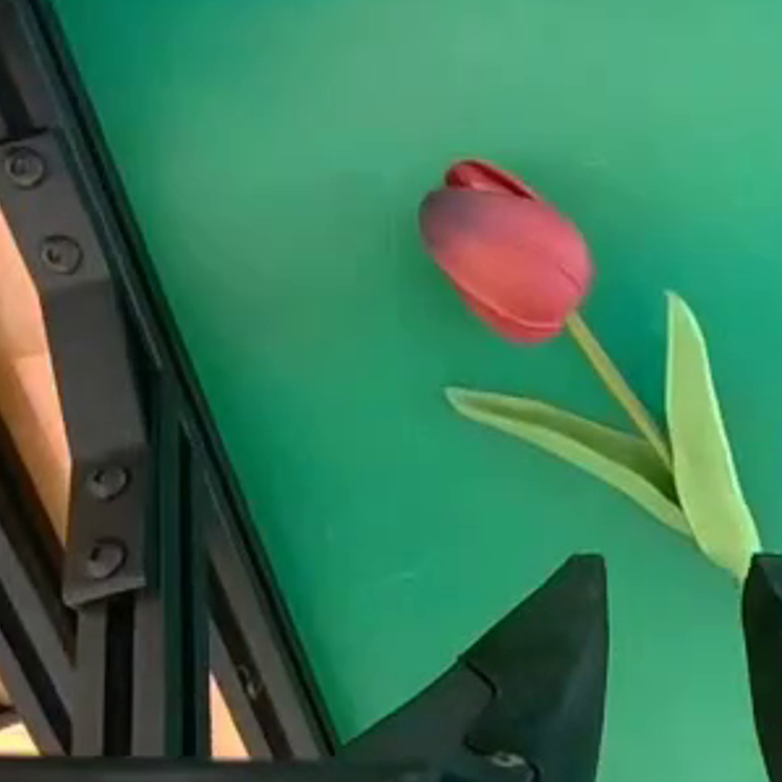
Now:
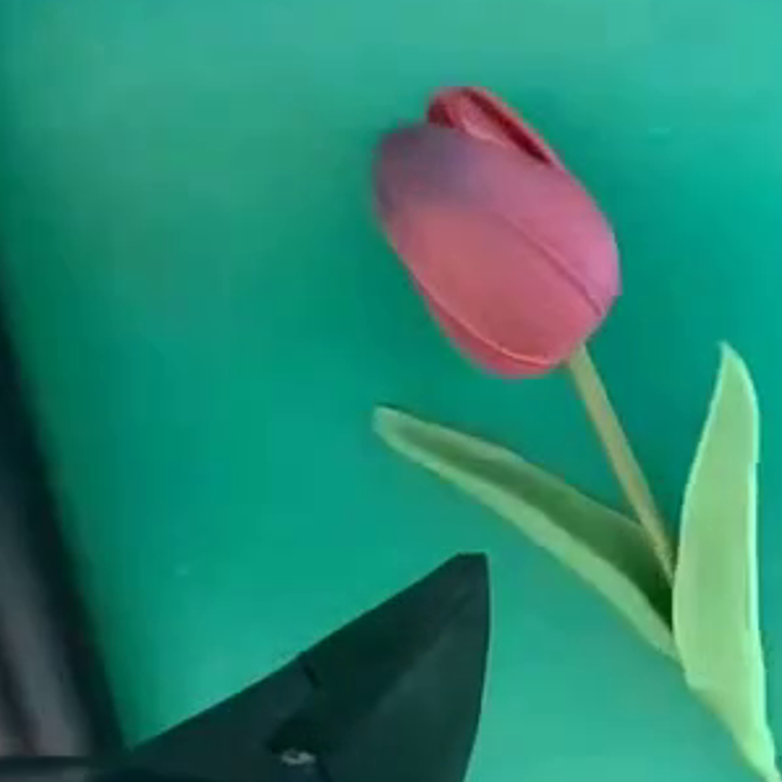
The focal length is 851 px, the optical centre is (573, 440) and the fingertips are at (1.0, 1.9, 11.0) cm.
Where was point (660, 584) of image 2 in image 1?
[666, 476]
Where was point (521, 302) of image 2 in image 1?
[531, 289]
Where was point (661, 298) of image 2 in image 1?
[623, 268]
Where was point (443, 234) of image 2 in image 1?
[471, 254]
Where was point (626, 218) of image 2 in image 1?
[592, 221]
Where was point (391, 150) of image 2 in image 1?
[427, 207]
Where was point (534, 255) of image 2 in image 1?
[533, 258]
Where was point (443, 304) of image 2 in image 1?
[479, 298]
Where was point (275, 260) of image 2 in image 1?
[363, 295]
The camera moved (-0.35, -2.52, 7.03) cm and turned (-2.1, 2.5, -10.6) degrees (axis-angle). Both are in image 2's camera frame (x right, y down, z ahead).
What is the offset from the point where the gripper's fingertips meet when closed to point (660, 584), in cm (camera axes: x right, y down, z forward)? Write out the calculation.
Match in image 1: (666, 476)
Lens distortion: small
With the camera's turn undone = (666, 476) rotated by (2.1, -2.5, 10.6) degrees = (623, 458)
Shift in y = 458 - 584 = -126 px
Pixels from centre = 458 - 440 = 18 px
Depth = (focal length · move down - pixels from centre · move ahead) / shift = (851 · (-2.52) - 18 · 7.03) / (-126) = (-2144.52 - 126.54) / (-126) = -2271.06 / (-126) = 18.0 cm
Right of the camera = (x - centre x) · depth / focal length = (660 - 573) · 18.0 / 851 = 1.8 cm
Down from the camera = (y - centre y) · depth / focal length = (584 - 440) · 18.0 / 851 = 3.0 cm
Offset = (right, down, depth) - fingertips = (1.8, 3.0, 18.0) - (1.0, 1.9, 11.0) = (0.8, 1.1, 7.0) cm
Between the fingers? no
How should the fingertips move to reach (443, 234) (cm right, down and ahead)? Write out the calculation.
Match in image 1: (471, 254)
Lens distortion: small
With the camera's turn undone = (471, 254) rotated by (2.1, -2.5, 10.6) degrees = (472, 201)
Shift in y = 201 - 234 = -33 px
Pixels from centre = 201 - 440 = -239 px
Depth = (focal length · move down - pixels from centre · move ahead) / shift = (851 · (-2.52) - (-239) · 7.03) / (-33) = (-2144.52 - (-1680.17)) / (-33) = -464.35 / (-33) = 14.1 cm
Right of the camera = (x - centre x) · depth / focal length = (443 - 573) · 14.1 / 851 = -2.2 cm
Down from the camera = (y - centre y) · depth / focal length = (234 - 440) · 14.1 / 851 = -3.4 cm
Offset = (right, down, depth) - fingertips = (-2.2, -3.4, 14.1) - (1.0, 1.9, 11.0) = (-3.2, -5.3, 3.1) cm
Between the fingers? no
